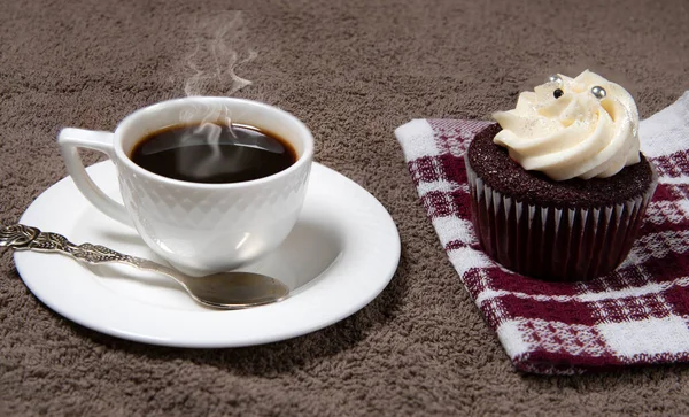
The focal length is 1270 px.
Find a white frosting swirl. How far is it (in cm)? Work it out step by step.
Pixel: (572, 129)
Edges: (495, 136), (637, 128)
Size in the image = √((637 − 495)² + (136 − 128)²) = 142 px
Physical size ≈ 5.5 cm
Depth = focal length × physical size ÷ size in the image = 1270 × 5.5 ÷ 142 = 49.2 cm
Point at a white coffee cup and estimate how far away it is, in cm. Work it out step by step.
Pixel: (198, 207)
Edges: (67, 165), (301, 205)
Size in the image = √((301 − 67)² + (205 − 165)²) = 237 px
Physical size ≈ 8.7 cm
Depth = focal length × physical size ÷ size in the image = 1270 × 8.7 ÷ 237 = 46.6 cm
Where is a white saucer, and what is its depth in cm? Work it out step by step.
Pixel: (167, 316)
Edges: (22, 278), (397, 261)
Size in the image = √((397 − 22)² + (278 − 261)²) = 375 px
Physical size ≈ 13.9 cm
Depth = focal length × physical size ÷ size in the image = 1270 × 13.9 ÷ 375 = 47.1 cm
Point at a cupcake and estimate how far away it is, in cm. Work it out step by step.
Pixel: (562, 180)
Edges: (529, 275), (594, 75)
Size in the image = √((594 − 529)² + (275 − 75)²) = 210 px
Physical size ≈ 8.2 cm
Depth = focal length × physical size ÷ size in the image = 1270 × 8.2 ÷ 210 = 49.6 cm
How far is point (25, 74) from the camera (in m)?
0.629
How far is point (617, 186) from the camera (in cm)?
48.8
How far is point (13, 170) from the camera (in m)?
0.545
